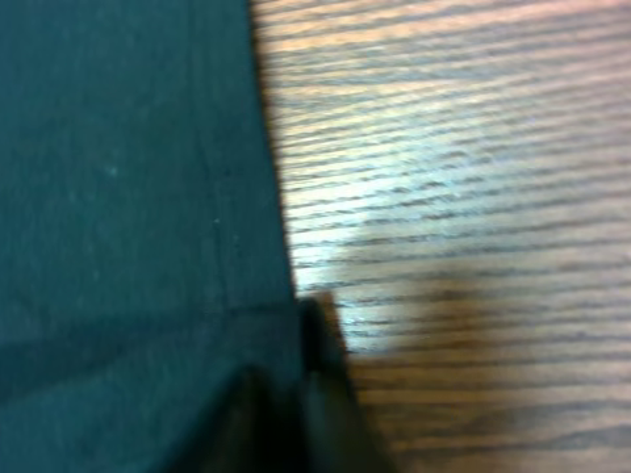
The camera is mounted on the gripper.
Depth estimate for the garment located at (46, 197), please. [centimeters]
12.4
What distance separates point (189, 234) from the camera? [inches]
4.6
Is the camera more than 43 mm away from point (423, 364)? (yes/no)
yes
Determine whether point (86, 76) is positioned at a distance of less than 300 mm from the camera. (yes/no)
yes
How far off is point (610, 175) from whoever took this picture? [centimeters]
10.4
